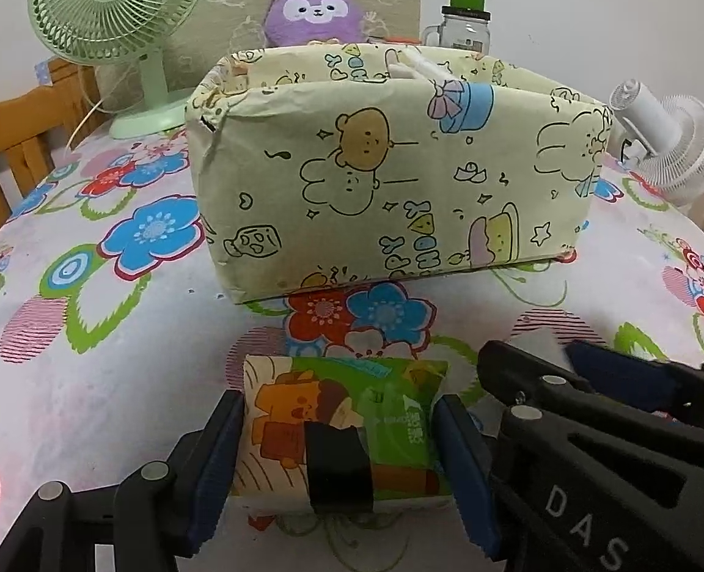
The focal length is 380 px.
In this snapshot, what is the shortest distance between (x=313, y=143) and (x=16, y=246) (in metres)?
0.291

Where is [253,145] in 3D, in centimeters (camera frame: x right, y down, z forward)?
(-3.3, -4.8, 11.8)

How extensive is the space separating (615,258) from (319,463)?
229 mm

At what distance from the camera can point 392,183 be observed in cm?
14.2

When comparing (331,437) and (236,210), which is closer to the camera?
(331,437)

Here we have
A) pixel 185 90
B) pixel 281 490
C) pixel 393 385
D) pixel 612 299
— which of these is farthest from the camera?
pixel 185 90

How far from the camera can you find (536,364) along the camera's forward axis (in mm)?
102

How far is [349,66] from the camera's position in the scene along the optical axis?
0.235 m

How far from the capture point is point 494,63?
0.735 ft

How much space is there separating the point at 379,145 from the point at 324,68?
148 mm

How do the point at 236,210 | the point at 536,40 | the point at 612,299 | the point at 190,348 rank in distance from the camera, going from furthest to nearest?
the point at 536,40 → the point at 612,299 → the point at 190,348 → the point at 236,210

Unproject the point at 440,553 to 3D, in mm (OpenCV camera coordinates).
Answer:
(29, 84, 95)

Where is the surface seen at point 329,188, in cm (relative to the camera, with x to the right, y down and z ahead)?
(-0.8, -3.7, 13.8)

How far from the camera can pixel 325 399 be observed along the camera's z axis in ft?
0.356

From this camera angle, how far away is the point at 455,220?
0.533 ft

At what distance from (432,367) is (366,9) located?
612 millimetres

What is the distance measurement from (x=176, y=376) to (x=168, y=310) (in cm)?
4.2

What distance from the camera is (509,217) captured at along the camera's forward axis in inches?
6.67

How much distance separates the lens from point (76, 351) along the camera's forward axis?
152 mm

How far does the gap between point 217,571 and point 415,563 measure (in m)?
0.063

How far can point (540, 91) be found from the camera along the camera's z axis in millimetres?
185

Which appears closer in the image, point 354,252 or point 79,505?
point 79,505

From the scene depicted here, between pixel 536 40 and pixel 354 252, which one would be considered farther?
pixel 536 40
